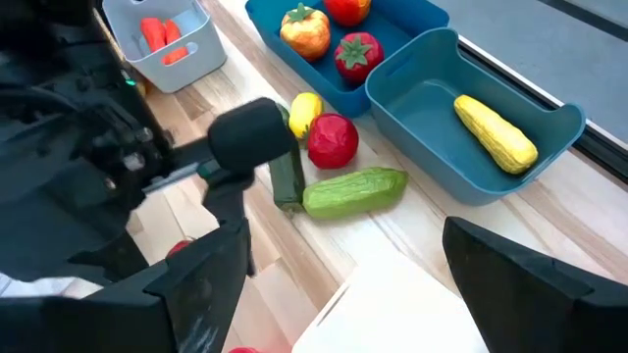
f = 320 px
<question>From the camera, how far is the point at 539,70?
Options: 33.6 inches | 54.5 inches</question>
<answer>54.5 inches</answer>
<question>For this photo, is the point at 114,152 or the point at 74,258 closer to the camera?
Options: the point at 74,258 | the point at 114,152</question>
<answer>the point at 114,152</answer>
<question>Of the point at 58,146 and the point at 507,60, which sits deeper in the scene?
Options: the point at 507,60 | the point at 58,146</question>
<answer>the point at 507,60</answer>
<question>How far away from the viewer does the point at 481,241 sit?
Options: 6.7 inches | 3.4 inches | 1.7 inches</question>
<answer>3.4 inches</answer>
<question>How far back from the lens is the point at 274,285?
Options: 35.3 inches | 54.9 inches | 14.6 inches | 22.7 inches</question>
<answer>14.6 inches</answer>
